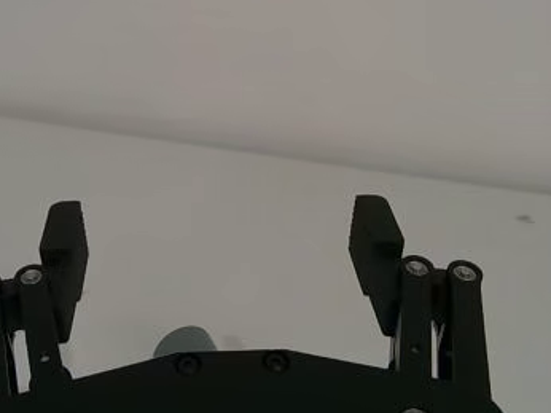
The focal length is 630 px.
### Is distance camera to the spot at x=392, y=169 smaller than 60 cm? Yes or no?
yes

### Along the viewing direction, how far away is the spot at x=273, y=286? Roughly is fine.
approximately 35 cm

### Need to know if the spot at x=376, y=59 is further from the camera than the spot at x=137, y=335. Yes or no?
yes

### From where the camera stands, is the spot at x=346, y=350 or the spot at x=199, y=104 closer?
the spot at x=346, y=350

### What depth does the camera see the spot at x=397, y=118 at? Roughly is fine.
approximately 44 cm

